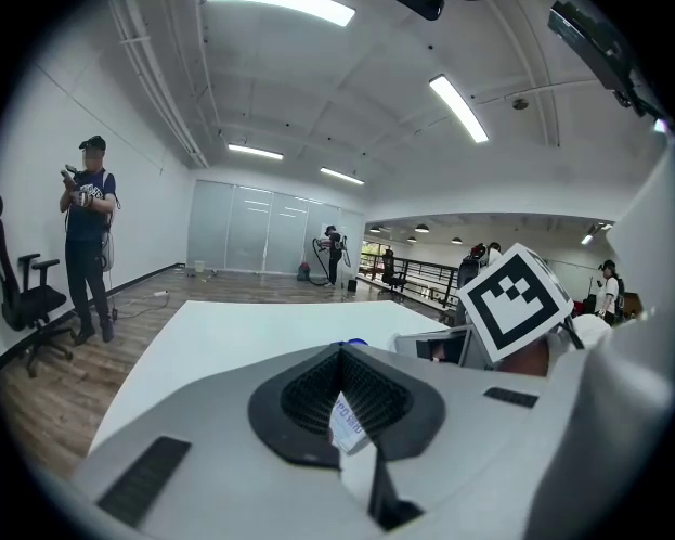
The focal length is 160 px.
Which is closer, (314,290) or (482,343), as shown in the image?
(482,343)

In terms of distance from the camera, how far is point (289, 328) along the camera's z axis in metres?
0.444

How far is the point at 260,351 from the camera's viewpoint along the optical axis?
1.031 ft

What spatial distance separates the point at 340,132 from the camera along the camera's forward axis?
3.169 metres

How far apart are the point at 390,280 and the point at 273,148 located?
15.448 ft

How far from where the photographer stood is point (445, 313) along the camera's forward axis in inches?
105.08

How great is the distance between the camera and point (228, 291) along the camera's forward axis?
2.563m

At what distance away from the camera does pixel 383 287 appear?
500.1 cm

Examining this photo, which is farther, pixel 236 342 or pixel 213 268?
pixel 213 268

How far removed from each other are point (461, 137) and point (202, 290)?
18.524ft

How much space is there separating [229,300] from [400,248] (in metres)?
5.591

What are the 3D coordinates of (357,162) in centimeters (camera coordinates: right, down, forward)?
(55.1, -305.6, 411.0)

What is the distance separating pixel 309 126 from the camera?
9.854ft

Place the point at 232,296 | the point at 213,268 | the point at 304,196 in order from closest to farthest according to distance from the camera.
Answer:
the point at 232,296 → the point at 213,268 → the point at 304,196

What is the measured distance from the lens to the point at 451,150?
2705mm

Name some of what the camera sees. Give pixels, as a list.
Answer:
- wet wipe pack [348, 423]

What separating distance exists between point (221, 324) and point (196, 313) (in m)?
0.097

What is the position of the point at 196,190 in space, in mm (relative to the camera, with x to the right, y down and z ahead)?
(-3742, -2102, 3281)
